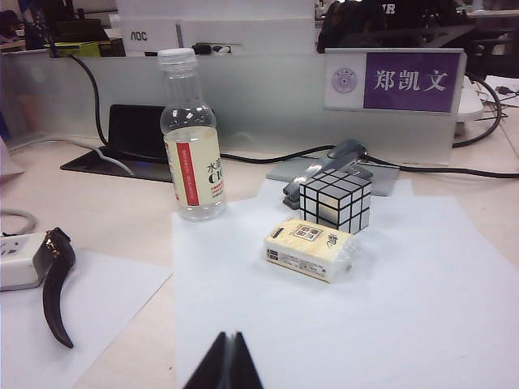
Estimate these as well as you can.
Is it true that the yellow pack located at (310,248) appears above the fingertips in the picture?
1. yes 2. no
1

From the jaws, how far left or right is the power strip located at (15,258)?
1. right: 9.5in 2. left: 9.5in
2

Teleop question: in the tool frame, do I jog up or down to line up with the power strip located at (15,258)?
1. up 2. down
2

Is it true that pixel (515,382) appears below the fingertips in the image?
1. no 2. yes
2

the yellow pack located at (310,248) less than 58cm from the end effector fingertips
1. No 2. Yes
2

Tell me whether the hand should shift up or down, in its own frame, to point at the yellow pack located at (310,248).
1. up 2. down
2

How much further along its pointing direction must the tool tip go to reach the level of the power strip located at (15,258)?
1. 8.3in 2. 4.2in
1

